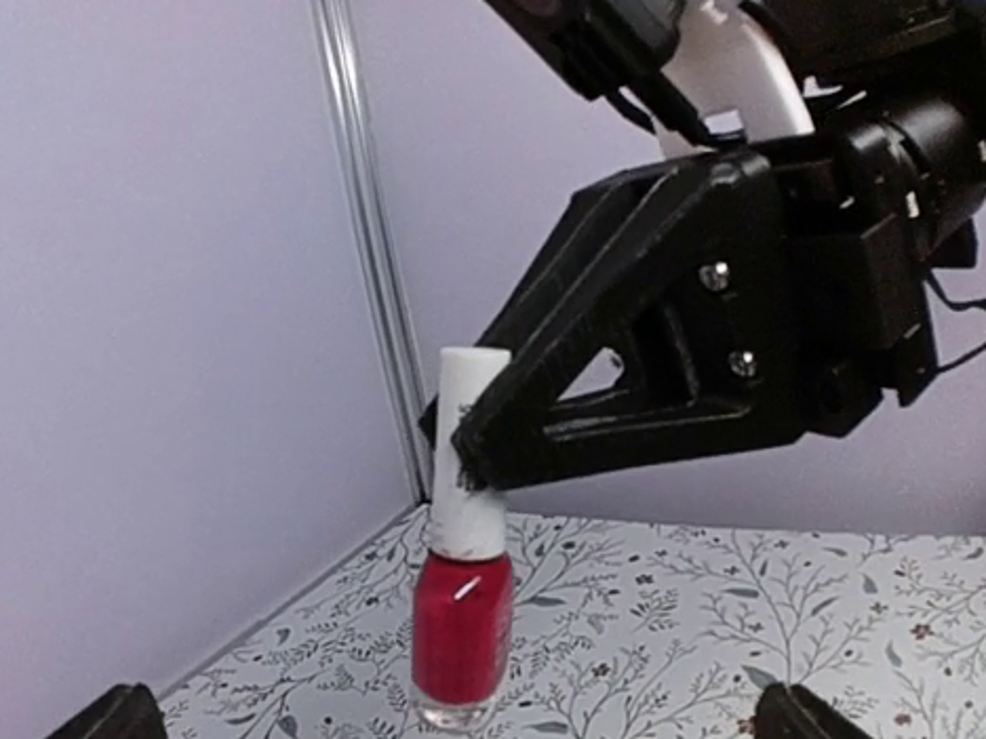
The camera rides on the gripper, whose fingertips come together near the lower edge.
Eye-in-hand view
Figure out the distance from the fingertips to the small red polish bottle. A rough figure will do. The gap from the gripper tips to the small red polish bottle is around 2 inches.
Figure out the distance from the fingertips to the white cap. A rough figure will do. The gap from the gripper tips to the white cap is around 2 inches.
